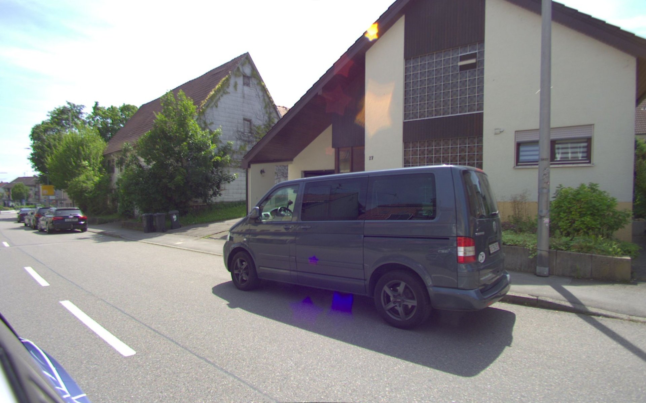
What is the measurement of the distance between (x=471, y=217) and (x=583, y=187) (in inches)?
215

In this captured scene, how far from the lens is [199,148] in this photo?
1877cm

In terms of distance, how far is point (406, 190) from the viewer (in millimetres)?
3814

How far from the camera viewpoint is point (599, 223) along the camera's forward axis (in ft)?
21.9

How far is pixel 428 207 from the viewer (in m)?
3.76

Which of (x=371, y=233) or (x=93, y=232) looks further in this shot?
(x=93, y=232)

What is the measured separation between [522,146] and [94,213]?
29.3 metres

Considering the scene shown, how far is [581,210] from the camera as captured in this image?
21.8ft

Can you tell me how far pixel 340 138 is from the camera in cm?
1347

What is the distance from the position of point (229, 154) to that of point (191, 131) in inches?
157

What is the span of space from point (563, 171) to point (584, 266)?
397 centimetres

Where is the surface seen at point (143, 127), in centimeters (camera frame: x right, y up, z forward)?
(-1440, 590, 2772)

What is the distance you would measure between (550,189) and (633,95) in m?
4.61

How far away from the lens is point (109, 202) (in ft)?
96.1

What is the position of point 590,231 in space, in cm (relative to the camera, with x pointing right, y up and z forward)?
(538, -59, 662)

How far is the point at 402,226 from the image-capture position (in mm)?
3955

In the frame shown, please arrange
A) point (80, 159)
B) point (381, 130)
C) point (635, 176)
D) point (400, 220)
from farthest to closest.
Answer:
point (80, 159), point (381, 130), point (635, 176), point (400, 220)

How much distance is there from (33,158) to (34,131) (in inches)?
163

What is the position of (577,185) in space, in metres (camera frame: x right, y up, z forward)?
(6.61, 0.36, 8.55)

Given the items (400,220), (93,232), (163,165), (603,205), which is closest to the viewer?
(400,220)

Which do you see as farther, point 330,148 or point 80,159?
point 80,159

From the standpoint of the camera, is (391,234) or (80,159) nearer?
(391,234)

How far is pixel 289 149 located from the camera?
51.4 ft
